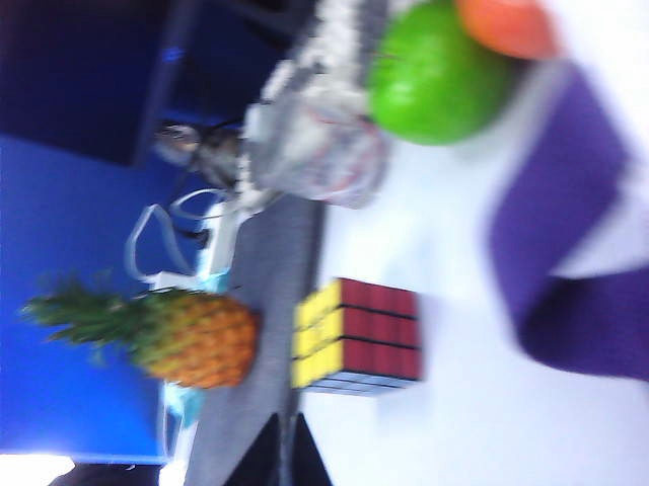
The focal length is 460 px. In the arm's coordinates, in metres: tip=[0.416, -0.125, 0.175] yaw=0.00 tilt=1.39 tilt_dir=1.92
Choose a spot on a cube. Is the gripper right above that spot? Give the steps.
Cube: pixel (355, 335)
Spot straight below the gripper: right of the picture
Gap right in the picture ≈ -0.123 m
Gap up in the picture ≈ 0.087 m
Picture right, in the arm's axes = (cos(yaw), sin(yaw)) = (cos(0.00), sin(0.00)) = (1.000, 0.000)
Picture up, in the arm's axes = (-sin(yaw), cos(yaw)) = (0.000, 1.000)
Move = gap right × picture right + gap up × picture up = -0.123 × (1.000, 0.000) + 0.087 × (0.000, 1.000) = (-0.123, 0.087) m
New position = tip + move = (0.416, -0.125) + (-0.123, 0.087) = (0.293, -0.038) m
Length of the move = √((-0.123)² + 0.087²) = 0.151 m
Lined up (within 0.02 m)? 0.151 ≥ 0.02, so no
